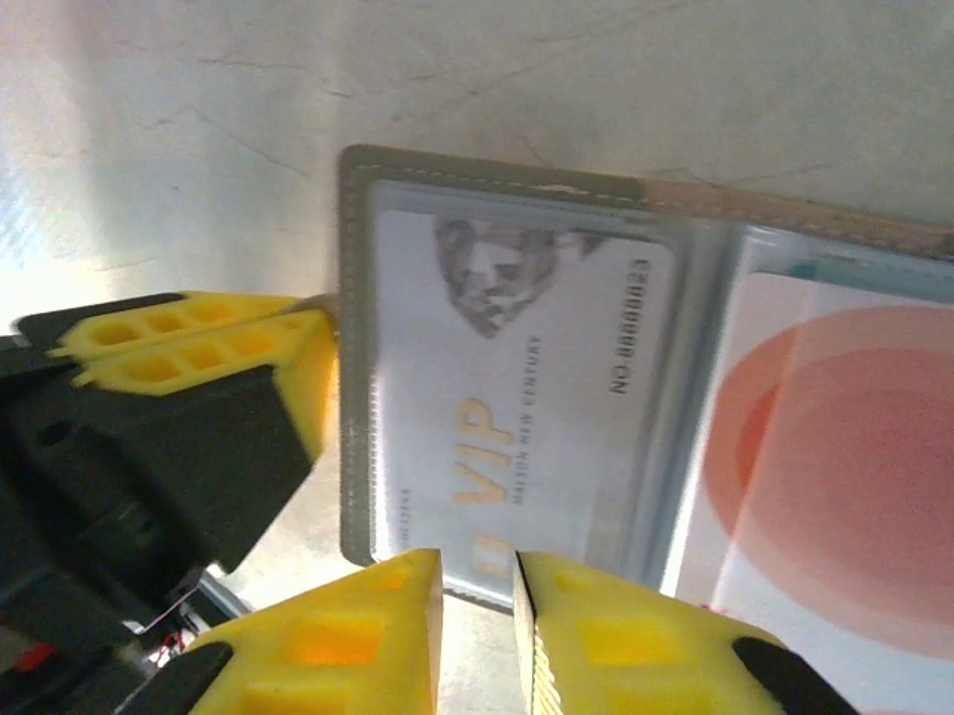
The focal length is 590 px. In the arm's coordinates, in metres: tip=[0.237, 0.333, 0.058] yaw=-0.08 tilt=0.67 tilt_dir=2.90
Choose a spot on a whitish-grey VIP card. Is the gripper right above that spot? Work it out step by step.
Whitish-grey VIP card: at (509, 404)
Going straight down, the gripper lands at: (580, 488)
Gap right in the picture ≈ -0.015 m
Gap up in the picture ≈ 0.016 m
Picture right, in the arm's axes = (cos(yaw), sin(yaw)) = (cos(-0.08), sin(-0.08)) = (0.997, -0.080)
Picture up, in the arm's axes = (-sin(yaw), cos(yaw)) = (0.080, 0.997)
Move = gap right × picture right + gap up × picture up = -0.015 × (0.997, -0.080) + 0.016 × (0.080, 0.997) = (-0.014, 0.017) m
Goal = tip + move = (0.237, 0.333) + (-0.014, 0.017) = (0.223, 0.350) m
Distance to move = √((-0.014)² + 0.017²) = 0.022 m
Lined up (within 0.02 m)? 0.022 ≥ 0.02, so no
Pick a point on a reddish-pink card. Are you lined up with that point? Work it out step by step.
Reddish-pink card: at (835, 493)
Going straight down, the gripper lands at: (580, 488)
Gap right in the picture ≈ 0.042 m
Gap up in the picture ≈ 0.013 m
Picture right, in the arm's axes = (cos(yaw), sin(yaw)) = (cos(-0.08), sin(-0.08)) = (0.997, -0.080)
Picture up, in the arm's axes = (-sin(yaw), cos(yaw)) = (0.080, 0.997)
Move = gap right × picture right + gap up × picture up = 0.042 × (0.997, -0.080) + 0.013 × (0.080, 0.997) = (0.043, 0.010) m
Goal = tip + move = (0.237, 0.333) + (0.043, 0.010) = (0.280, 0.343) m
Distance to move = √(0.043² + 0.010²) = 0.044 m
Lined up (within 0.02 m)? 0.044 ≥ 0.02, so no
